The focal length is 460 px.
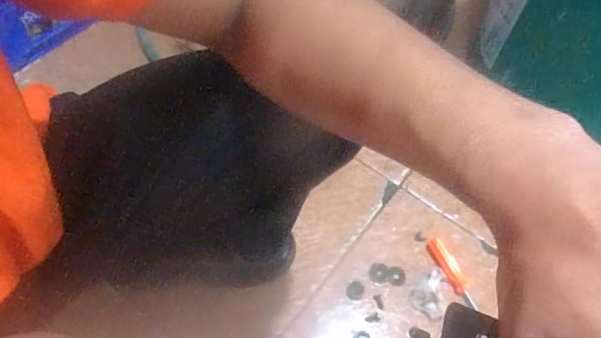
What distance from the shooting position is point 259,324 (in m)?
0.639

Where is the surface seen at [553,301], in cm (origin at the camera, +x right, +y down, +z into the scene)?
(7.8, 4.1, 14.1)

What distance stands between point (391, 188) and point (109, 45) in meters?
0.610

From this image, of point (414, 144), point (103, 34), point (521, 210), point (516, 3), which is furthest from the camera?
point (103, 34)

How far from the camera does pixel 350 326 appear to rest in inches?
25.02

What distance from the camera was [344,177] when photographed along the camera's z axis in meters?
0.763

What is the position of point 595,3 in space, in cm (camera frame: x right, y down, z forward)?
(40.1, -22.4, 62.1)

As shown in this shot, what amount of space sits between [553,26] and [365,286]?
0.479 meters

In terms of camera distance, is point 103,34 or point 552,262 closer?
point 552,262

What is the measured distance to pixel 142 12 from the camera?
0.808 ft

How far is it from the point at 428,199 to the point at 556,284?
617mm

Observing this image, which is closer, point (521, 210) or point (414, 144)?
point (521, 210)

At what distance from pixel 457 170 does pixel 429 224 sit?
1.819 feet

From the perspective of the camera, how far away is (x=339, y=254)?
0.693m

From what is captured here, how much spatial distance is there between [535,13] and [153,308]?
0.710 meters

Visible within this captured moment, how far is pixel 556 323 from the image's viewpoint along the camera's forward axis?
13.7cm

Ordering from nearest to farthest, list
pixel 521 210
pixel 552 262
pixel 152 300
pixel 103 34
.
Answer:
pixel 552 262, pixel 521 210, pixel 152 300, pixel 103 34

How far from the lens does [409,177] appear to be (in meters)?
0.765

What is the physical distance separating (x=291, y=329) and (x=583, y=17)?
0.601 metres

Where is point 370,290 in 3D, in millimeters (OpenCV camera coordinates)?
(102, 177, 662)

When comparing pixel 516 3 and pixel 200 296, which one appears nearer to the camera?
pixel 200 296

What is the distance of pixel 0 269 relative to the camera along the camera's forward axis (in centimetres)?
30.6

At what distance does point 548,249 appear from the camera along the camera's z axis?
0.155 m
